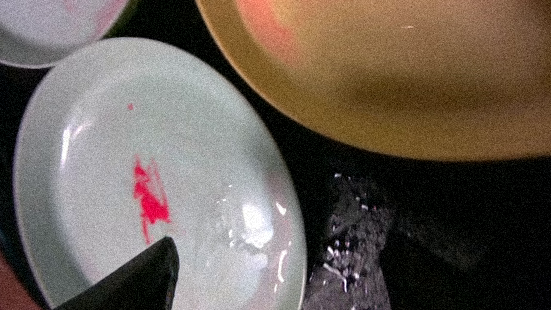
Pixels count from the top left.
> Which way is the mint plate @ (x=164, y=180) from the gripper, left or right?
Left
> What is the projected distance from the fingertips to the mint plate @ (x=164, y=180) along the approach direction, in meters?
0.06 m
